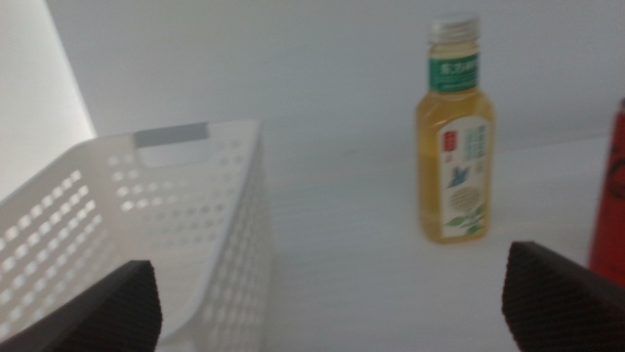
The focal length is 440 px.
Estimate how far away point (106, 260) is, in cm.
44.0
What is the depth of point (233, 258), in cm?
27.5
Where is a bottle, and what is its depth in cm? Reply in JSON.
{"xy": [454, 109], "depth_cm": 36.6}
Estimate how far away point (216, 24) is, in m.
0.519
